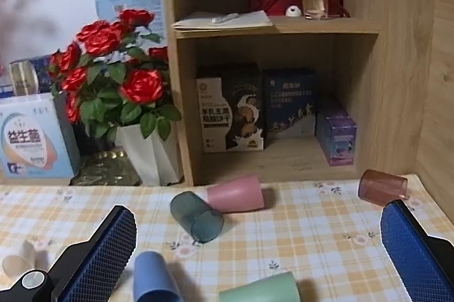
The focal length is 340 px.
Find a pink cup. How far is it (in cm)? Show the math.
Location: (238, 195)
Opposite edges: (231, 180), (237, 212)
Apparent size = sqrt((237 - 231)^2 + (212 - 180)^2) = 33 px
Actual size: about 6.5 cm
Distance = focal length * actual size / apparent size = 340 * 6.5 / 33 = 67.0 cm
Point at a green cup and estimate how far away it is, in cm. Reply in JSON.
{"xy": [271, 300], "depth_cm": 39.4}
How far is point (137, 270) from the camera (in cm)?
45.1
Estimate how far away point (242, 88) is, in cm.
89.7
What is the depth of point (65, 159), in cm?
82.3
